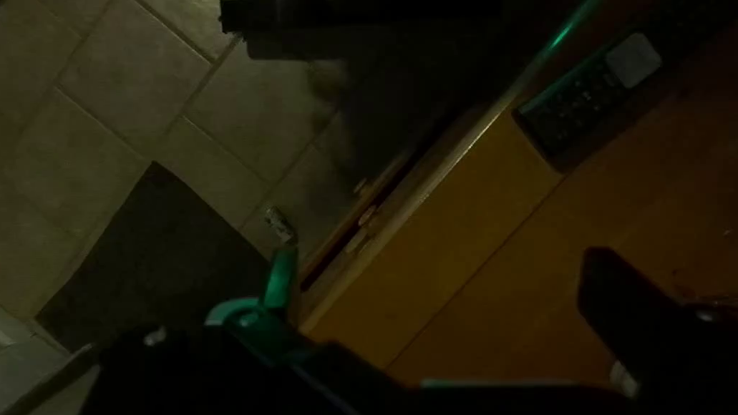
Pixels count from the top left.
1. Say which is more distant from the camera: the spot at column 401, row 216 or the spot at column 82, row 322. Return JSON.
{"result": "spot at column 82, row 322"}
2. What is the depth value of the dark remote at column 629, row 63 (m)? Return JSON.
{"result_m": 0.43}
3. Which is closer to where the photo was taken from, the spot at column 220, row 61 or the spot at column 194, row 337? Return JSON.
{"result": "spot at column 194, row 337"}
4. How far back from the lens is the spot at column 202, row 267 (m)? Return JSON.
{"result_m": 1.37}
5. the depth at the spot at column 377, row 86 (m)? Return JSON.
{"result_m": 1.29}
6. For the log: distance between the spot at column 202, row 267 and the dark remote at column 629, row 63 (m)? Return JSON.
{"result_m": 1.17}
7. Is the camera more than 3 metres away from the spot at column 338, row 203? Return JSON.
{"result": false}
